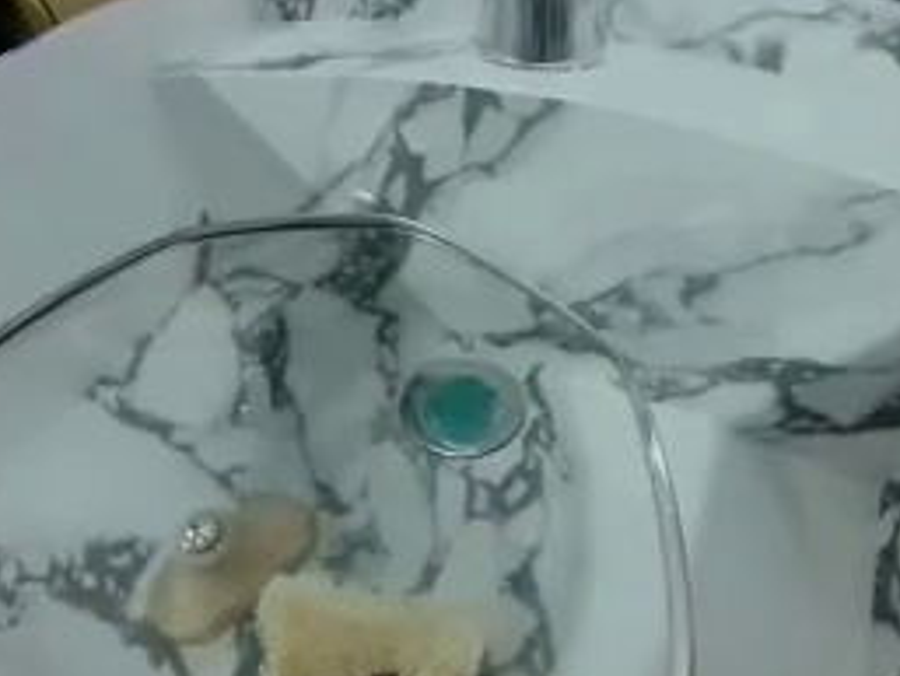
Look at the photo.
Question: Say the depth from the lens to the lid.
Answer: 24.1 cm.

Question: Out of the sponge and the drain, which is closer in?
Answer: The sponge.

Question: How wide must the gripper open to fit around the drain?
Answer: 5.8 cm.

